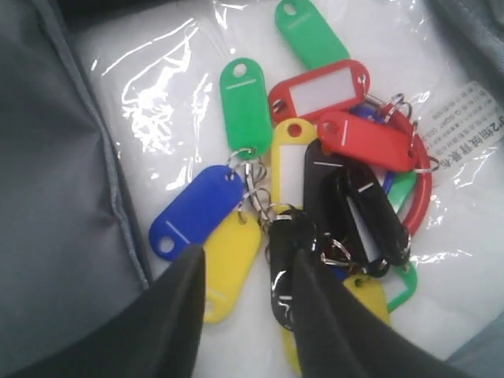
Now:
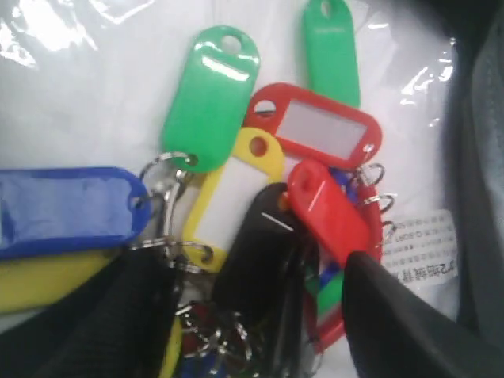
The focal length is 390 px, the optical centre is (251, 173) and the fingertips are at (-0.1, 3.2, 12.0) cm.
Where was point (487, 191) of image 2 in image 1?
[480, 50]
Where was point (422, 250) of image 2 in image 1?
[468, 123]
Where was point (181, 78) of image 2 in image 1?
[223, 108]
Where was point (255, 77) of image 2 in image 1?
[263, 80]
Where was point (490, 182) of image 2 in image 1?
[479, 42]
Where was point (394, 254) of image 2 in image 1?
[444, 138]
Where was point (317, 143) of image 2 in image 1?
[328, 101]
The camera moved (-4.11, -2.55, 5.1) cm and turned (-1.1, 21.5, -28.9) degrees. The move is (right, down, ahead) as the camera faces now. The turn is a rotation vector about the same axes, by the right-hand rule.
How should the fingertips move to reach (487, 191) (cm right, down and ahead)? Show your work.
Match in image 1: (480, 50)
Lens distortion: small
With the camera's turn undone = (480, 50) rotated by (1.1, -21.5, 28.9) degrees = (344, 136)
Disparity in x = 344 - 487 = -143 px
Pixels from centre = 344 - 251 = 93 px
Depth = (focal length * move right - pixels from centre * move ahead) / disparity = (390 * (-4.11) - 93 * 5.1) / (-143) = (-1602.9 - 474.3) / (-143) = -2077.2 / (-143) = 14.5 cm
Right of the camera = (x - centre x) * depth / focal length = (487 - 251) * 14.5 / 390 = 8.8 cm
Down from the camera = (y - centre y) * depth / focal length = (191 - 173) * 14.5 / 390 = 0.7 cm
Offset = (right, down, depth) - fingertips = (8.8, 0.7, 14.5) - (-0.1, 3.2, 12.0) = (8.9, -2.5, 2.5) cm
Between the fingers? no
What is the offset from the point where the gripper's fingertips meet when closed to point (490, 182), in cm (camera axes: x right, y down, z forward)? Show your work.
Match in image 1: (479, 42)
Lens distortion: small
With the camera's turn undone = (479, 42) rotated by (1.1, -21.5, 28.9) degrees = (347, 129)
Disparity in x = 347 - 490 = -143 px
Pixels from centre = 347 - 251 = 96 px
Depth = (focal length * move right - pixels from centre * move ahead) / disparity = (390 * (-4.11) - 96 * 5.1) / (-143) = (-1602.9 - 489.6) / (-143) = -2092.5 / (-143) = 14.6 cm
Right of the camera: about 8.8 cm
Down from the camera: about 0.4 cm
Offset = (right, down, depth) - fingertips = (8.8, 0.4, 14.6) - (-0.1, 3.2, 12.0) = (8.9, -2.8, 2.6) cm
Between the fingers? no
